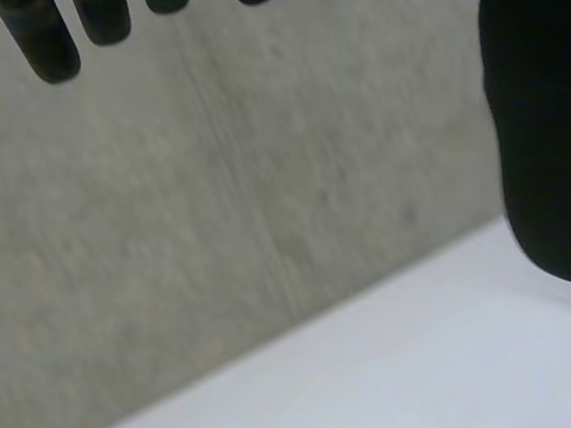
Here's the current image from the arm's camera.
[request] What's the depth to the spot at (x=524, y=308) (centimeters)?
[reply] Looks like 58.9cm.
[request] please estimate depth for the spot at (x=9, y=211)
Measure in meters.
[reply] Around 0.623m.
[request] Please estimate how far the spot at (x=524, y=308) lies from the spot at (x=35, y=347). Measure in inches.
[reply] Looks like 21.7in.
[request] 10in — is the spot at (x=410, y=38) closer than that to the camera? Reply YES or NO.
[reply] NO
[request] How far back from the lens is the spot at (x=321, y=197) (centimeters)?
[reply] It's 75.5cm away.
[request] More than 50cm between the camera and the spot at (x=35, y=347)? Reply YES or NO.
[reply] YES
